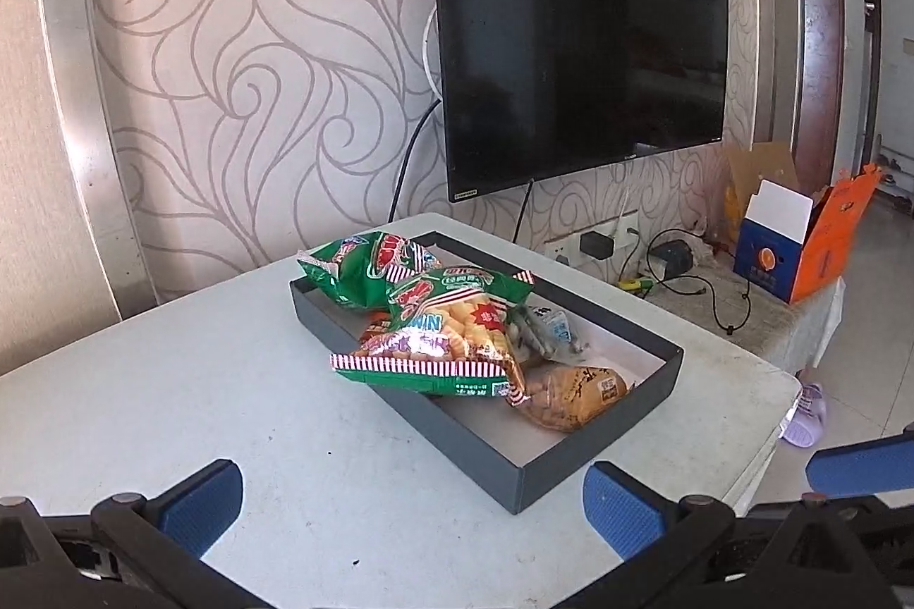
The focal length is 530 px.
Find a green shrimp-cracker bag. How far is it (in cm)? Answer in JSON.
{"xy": [354, 271], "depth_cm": 42.2}
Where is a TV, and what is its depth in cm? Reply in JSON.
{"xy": [585, 16], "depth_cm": 75.4}
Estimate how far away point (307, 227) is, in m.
0.76
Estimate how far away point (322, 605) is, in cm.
25.3
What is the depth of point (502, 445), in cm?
34.2
